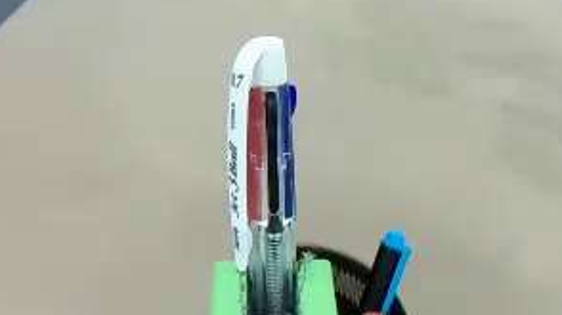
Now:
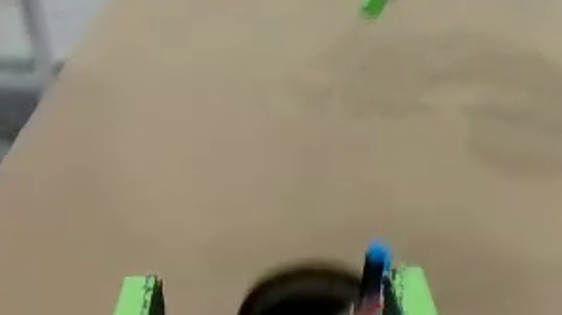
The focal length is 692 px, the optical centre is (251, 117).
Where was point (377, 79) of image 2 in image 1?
[408, 46]
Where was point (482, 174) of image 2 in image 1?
[505, 177]
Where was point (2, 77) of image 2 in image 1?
out of view
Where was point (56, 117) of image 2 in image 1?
[49, 10]
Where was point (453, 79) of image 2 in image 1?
[489, 66]
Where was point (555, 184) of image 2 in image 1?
out of view
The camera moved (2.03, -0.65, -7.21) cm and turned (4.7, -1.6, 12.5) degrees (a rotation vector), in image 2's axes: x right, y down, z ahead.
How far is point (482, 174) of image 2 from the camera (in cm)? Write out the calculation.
Match in image 1: (505, 177)
Lens distortion: too large to triangulate
Depth by eye ≈ 56.3 cm
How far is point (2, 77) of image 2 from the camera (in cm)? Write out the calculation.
Match in image 1: out of view, so can't triangulate
Depth by eye ≈ 223.6 cm
